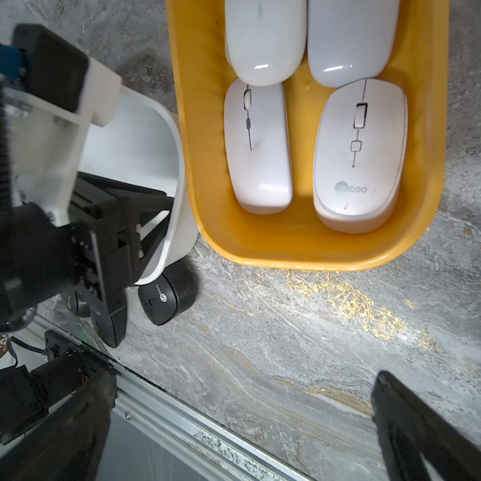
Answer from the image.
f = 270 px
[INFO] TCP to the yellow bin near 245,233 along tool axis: 5.8 inches
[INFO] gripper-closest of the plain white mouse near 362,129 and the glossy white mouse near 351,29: the plain white mouse
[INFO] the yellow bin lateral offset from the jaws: 0.1 inches to the left
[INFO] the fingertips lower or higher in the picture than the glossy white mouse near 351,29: lower
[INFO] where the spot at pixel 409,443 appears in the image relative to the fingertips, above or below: below
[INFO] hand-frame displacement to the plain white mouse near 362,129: 3.1 inches to the right, then 2.6 inches up, then 5.3 inches forward
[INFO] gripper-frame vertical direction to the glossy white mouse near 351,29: up
